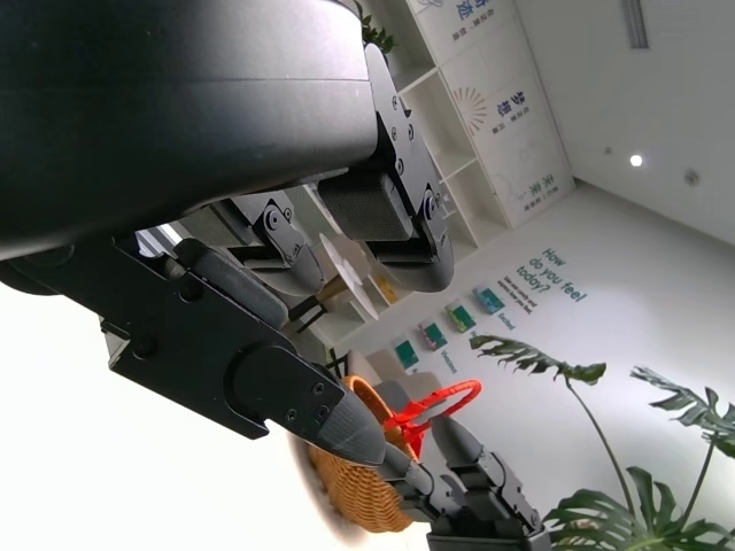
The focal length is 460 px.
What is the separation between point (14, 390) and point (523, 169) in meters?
4.04

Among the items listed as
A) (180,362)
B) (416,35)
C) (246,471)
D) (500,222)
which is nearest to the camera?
(180,362)

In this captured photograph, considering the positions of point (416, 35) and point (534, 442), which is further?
point (416, 35)

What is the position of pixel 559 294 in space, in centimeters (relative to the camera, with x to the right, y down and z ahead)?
(138.7, 14.1, 338.2)

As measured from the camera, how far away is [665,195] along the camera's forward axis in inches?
123.30

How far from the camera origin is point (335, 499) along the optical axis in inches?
19.60

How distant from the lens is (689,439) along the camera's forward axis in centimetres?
236.9

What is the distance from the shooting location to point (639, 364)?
274.8 centimetres

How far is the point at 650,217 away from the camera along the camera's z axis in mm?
3397

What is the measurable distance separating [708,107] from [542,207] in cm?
171.6

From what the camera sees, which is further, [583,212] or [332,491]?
[583,212]

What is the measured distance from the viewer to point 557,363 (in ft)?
6.69

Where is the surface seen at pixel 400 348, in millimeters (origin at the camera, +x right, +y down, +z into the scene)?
(226, 620, 3876)

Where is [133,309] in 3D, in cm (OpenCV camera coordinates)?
(-4.3, 0.6, 8.0)

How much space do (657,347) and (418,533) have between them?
262.8 cm

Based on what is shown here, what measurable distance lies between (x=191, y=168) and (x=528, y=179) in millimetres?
4191

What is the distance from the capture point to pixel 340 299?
10.947 ft

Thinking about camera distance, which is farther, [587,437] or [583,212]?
[583,212]

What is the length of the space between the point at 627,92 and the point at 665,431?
204.3 centimetres

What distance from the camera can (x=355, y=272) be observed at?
3530mm

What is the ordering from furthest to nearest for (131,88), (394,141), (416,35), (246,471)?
1. (416,35)
2. (246,471)
3. (394,141)
4. (131,88)

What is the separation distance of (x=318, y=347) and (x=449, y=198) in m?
1.78

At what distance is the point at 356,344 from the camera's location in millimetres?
4181
